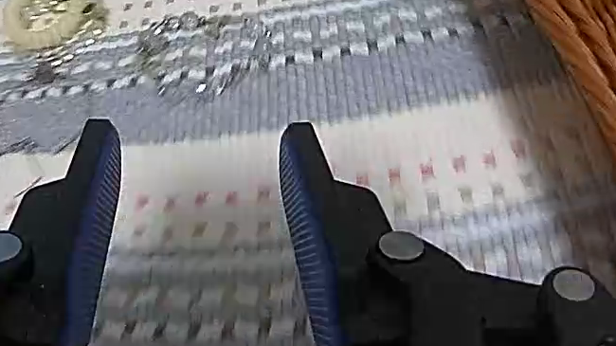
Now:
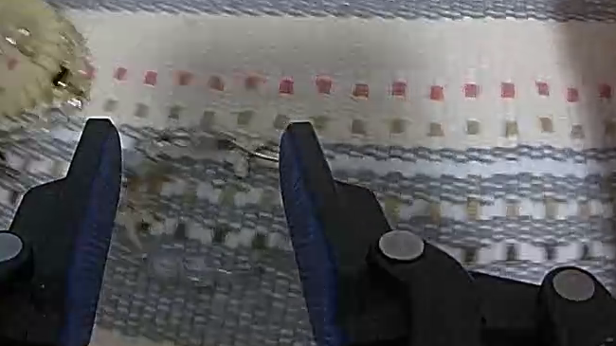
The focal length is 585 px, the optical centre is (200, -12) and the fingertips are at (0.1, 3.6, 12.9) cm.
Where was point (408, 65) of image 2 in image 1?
out of view
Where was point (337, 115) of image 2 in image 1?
out of view
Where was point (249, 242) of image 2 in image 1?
[230, 71]
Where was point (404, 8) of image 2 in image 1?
out of view
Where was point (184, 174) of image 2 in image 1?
[180, 45]
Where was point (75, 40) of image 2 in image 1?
out of view
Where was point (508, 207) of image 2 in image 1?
[391, 16]
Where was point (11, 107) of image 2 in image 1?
[55, 39]
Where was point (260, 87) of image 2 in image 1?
out of view
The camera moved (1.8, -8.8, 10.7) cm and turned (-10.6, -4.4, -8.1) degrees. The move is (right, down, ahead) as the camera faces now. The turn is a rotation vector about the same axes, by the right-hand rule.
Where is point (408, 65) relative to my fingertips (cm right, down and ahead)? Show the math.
Match in image 1: out of view, so can't triangulate
Depth: about 19.3 cm
Right of the camera: about 7.3 cm
Down from the camera: about 2.7 cm
Offset = (right, down, depth) - fingertips = (7.3, 2.7, 19.3) - (0.1, 3.6, 12.9) = (7.2, -0.9, 6.4) cm
Between the fingers? no
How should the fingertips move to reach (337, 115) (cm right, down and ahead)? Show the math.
Match in image 1: out of view, so can't triangulate
Depth: about 18.8 cm
Right of the camera: about 4.6 cm
Down from the camera: about 4.2 cm
Offset = (right, down, depth) - fingertips = (4.6, 4.2, 18.8) - (0.1, 3.6, 12.9) = (4.5, 0.6, 5.9) cm
Between the fingers? no
